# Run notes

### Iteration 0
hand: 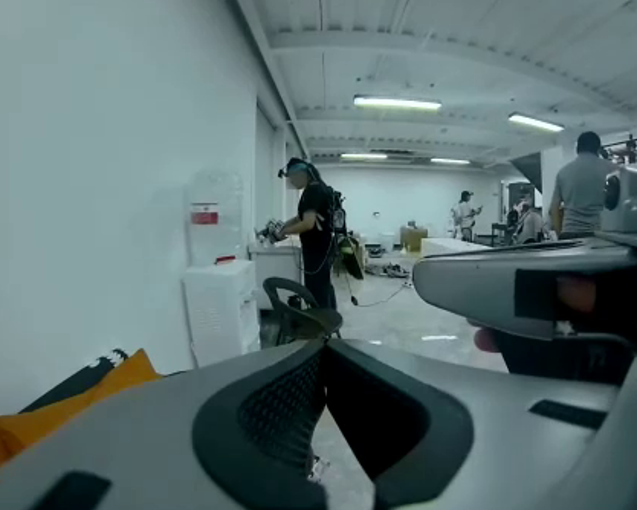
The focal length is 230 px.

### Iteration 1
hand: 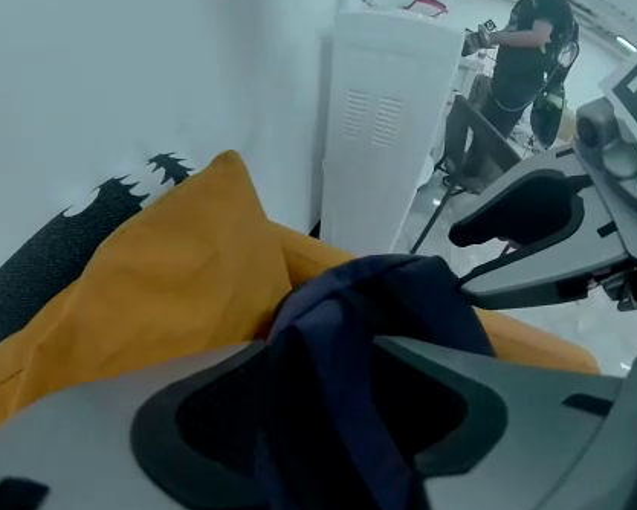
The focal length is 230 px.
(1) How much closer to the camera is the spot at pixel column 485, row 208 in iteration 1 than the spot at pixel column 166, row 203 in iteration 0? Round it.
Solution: 81 centimetres.
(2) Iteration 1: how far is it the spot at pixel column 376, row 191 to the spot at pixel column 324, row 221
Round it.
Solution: Approx. 27 centimetres.

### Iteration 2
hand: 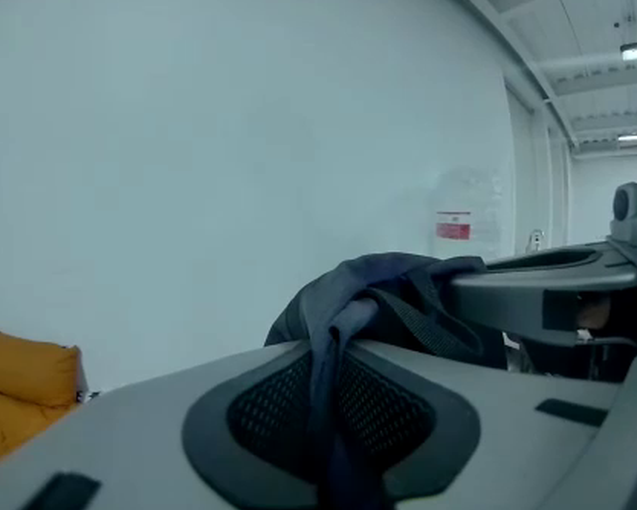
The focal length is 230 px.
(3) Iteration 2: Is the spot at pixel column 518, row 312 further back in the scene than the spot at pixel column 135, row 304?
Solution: No.
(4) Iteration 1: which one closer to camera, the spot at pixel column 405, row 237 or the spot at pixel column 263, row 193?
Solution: The spot at pixel column 263, row 193.
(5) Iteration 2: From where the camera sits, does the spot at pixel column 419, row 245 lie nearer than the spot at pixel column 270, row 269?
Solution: No.
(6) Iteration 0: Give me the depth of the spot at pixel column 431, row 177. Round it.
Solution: Approx. 419 centimetres.
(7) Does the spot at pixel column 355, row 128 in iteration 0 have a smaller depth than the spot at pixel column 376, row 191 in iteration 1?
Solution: No.
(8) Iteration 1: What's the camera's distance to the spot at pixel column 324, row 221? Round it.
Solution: Approx. 88 centimetres.
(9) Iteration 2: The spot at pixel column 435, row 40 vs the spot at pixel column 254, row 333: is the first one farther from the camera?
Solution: Yes.
